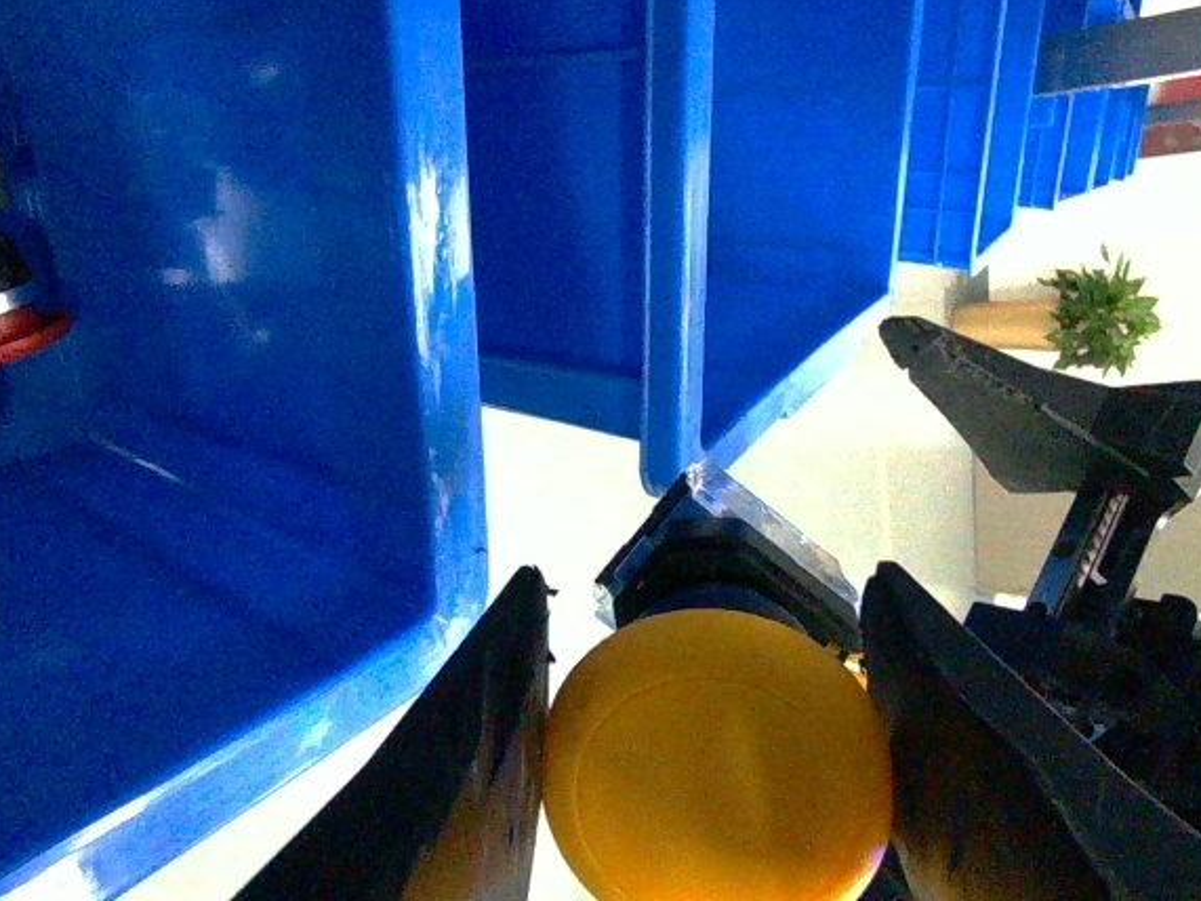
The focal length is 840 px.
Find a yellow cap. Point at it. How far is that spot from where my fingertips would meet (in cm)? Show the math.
Where the fingertips would meet: at (692, 585), depth ≈ 10.2 cm
Yellow cap: at (720, 765), depth ≈ 8.3 cm
Forward = object depth - fingertip depth = 8.3 - 10.2 = -1.9 cm
Right of the fingertips ≈ 0.1 cm
Down from the fingertips ≈ 1.4 cm
Distance = sqrt(forward^2 + right^2 + down^2) = sqrt((-1.9)^2 + 0.1^2 + 1.4^2) = 2.4 cm
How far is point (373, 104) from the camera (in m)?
0.163
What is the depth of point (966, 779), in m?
0.073
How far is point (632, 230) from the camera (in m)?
0.272
